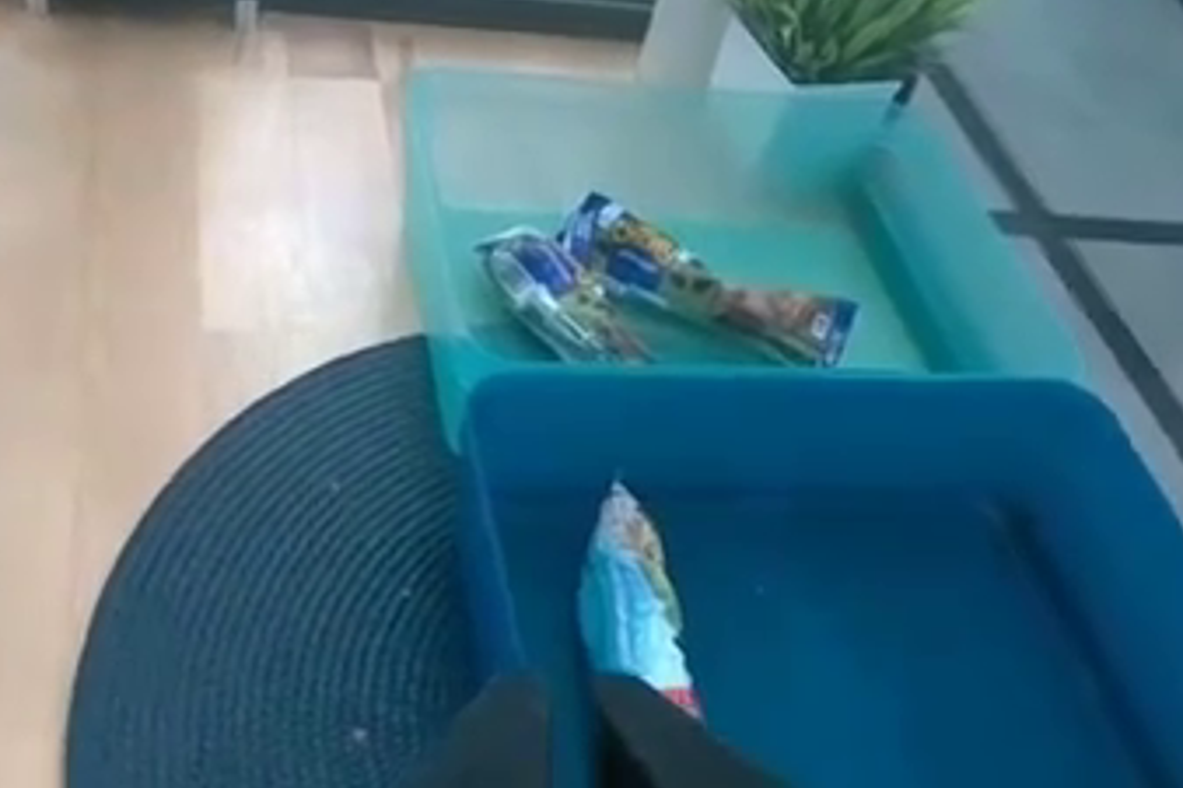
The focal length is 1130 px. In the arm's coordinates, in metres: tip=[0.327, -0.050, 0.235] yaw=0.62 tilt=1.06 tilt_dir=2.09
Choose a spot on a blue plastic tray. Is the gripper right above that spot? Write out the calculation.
Blue plastic tray: at (971, 653)
Going straight down, the gripper lands: below the image
Error right in the image: about 0.240 m
Error up in the image: about 0.196 m
Image right, in the arm's axes = (cos(yaw), sin(yaw)) = (cos(0.62), sin(0.62)) = (0.814, 0.581)
Image up, in the arm's axes = (-sin(yaw), cos(yaw)) = (-0.581, 0.814)
Move = error right * image right + error up * image up = 0.240 * (0.814, 0.581) + 0.196 * (-0.581, 0.814) = (0.081, 0.299) m
Target = tip + move = (0.327, -0.050) + (0.081, 0.299) = (0.408, 0.249) m
Distance to move = sqrt(0.081^2 + 0.299^2) = 0.310 m
Lined up (within 0.02 m)? 0.310 >= 0.02, so no
